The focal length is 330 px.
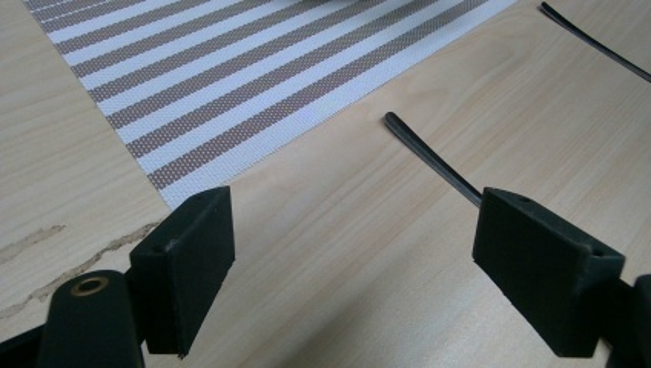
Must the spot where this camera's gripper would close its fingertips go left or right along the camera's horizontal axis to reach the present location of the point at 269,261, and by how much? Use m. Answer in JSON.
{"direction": "left", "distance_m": 0.035}

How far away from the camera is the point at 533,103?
0.217 m

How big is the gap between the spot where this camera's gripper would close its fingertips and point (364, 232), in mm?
51

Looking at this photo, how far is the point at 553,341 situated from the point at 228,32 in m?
0.229

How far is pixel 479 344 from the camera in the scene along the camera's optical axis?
0.142 metres

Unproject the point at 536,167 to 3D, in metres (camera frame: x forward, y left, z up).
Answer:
(0.192, -0.122, 0.010)

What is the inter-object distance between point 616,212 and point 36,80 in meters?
0.331

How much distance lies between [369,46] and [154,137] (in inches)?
5.81

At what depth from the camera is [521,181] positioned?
186 millimetres

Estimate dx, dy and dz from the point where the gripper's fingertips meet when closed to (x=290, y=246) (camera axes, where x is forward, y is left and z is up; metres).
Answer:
(0.041, 0.026, -0.021)

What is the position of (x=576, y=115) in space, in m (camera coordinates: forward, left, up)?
(0.217, -0.164, 0.045)

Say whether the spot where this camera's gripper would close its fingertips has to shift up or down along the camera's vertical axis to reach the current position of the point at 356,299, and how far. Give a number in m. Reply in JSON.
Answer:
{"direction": "down", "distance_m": 0.043}

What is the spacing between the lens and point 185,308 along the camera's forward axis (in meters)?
0.069

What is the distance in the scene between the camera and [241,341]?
0.437ft

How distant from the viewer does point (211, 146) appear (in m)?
0.176

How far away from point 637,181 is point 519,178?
0.248 ft

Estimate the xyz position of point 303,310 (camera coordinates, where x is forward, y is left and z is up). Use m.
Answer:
(0.141, 0.010, -0.054)

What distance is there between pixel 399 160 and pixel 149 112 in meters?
0.140

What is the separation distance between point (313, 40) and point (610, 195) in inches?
7.95

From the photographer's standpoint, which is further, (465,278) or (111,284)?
(465,278)

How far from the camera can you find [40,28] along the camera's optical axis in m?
0.204

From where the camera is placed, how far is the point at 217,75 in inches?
7.86

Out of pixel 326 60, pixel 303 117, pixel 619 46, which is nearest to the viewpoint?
pixel 303 117

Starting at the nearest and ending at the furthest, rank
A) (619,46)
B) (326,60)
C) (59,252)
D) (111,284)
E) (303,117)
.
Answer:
(111,284), (59,252), (303,117), (326,60), (619,46)

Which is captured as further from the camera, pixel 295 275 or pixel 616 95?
pixel 616 95

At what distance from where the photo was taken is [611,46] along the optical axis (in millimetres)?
256

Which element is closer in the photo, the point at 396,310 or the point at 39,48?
the point at 396,310
